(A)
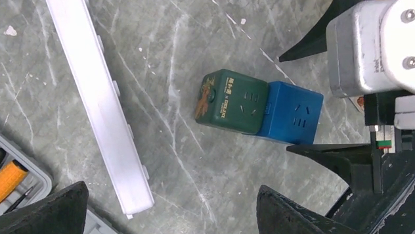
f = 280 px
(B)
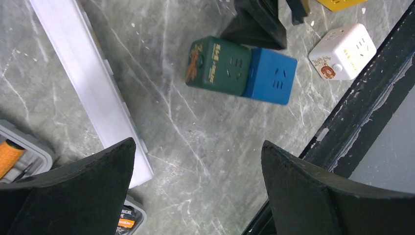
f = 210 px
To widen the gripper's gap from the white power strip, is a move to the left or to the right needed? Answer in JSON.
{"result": "right"}
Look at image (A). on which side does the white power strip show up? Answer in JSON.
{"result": "left"}
